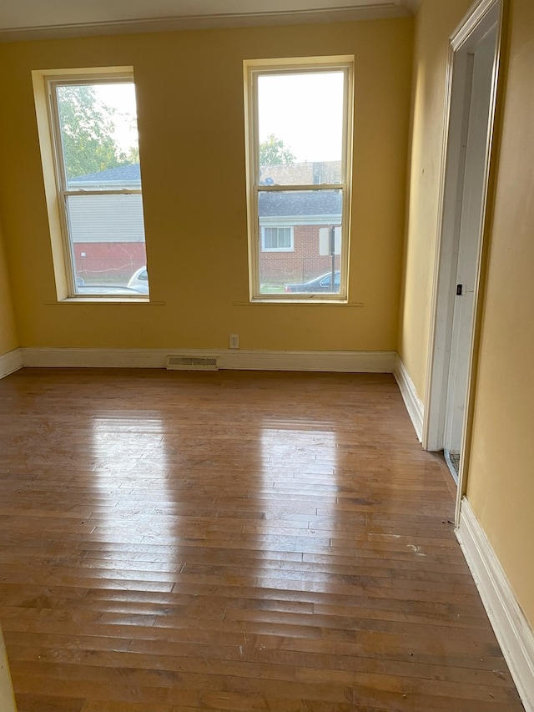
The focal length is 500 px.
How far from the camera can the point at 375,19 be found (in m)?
3.72

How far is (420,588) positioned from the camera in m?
1.86

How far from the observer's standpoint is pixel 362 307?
430 centimetres

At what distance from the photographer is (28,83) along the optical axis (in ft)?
13.5

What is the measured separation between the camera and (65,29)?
390 centimetres

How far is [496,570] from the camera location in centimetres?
171

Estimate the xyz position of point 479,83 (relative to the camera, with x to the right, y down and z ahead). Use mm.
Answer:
(1024, -1312, 2406)

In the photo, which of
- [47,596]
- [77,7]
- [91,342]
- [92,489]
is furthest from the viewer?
[91,342]

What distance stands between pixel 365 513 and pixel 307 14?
3.54 metres

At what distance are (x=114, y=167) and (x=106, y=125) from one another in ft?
1.12

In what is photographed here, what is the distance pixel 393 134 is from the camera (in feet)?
12.9

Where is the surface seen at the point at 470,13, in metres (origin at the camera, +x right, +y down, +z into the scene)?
(0.83, -1.40, 2.04)

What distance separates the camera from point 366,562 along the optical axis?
6.59 feet

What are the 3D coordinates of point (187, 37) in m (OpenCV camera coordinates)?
(-0.63, -2.50, 3.92)

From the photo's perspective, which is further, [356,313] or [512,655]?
[356,313]

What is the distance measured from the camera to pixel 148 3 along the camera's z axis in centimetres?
351

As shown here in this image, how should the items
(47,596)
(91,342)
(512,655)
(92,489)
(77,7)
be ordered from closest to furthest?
(512,655) → (47,596) → (92,489) → (77,7) → (91,342)

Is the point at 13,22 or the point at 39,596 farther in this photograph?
the point at 13,22

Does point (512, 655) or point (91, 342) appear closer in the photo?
point (512, 655)

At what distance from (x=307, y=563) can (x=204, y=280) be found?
292 cm

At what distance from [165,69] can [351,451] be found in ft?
10.9

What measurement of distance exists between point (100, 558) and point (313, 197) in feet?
10.7

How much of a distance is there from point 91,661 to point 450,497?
1721mm
